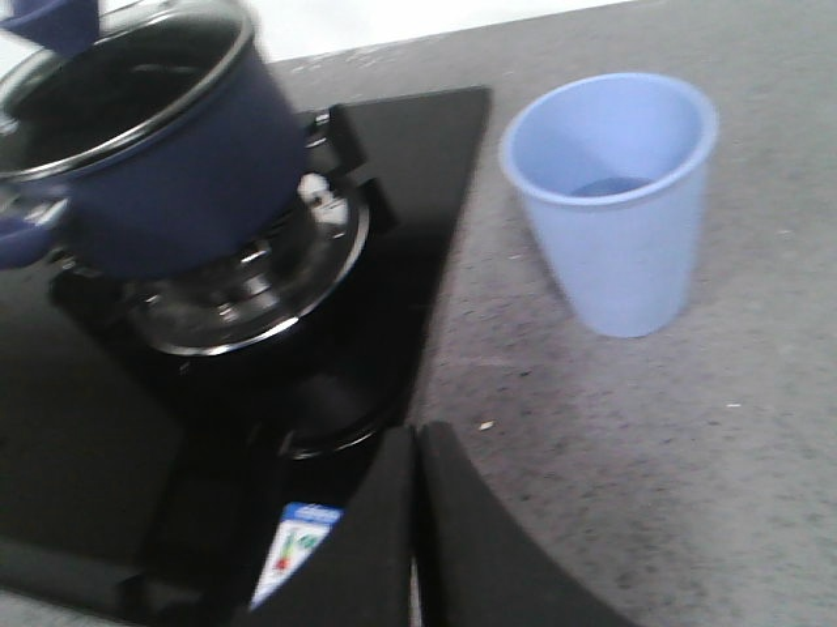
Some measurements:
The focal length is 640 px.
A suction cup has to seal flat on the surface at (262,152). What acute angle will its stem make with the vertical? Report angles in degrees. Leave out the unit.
88

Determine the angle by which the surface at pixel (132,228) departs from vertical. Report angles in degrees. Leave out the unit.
6

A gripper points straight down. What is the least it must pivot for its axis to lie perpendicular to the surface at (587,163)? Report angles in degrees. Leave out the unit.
75

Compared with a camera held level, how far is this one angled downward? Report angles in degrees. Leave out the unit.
48

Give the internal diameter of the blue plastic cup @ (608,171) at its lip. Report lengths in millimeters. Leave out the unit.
81

